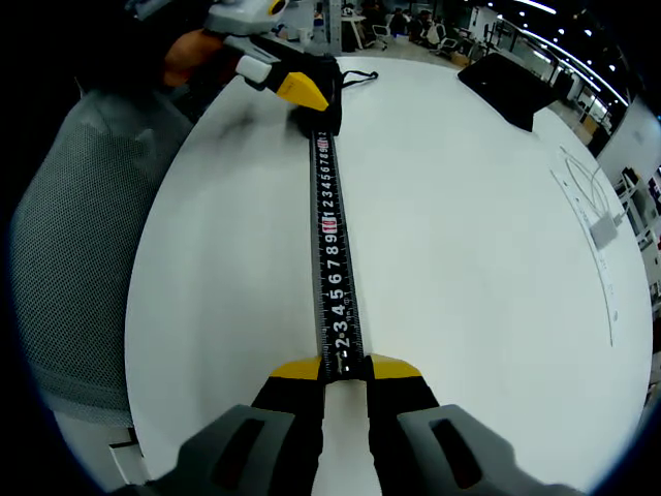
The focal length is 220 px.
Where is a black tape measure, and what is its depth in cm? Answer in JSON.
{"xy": [338, 322], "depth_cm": 12.0}
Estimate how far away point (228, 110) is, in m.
0.275
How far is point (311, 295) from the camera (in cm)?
14.7
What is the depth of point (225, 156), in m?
0.214
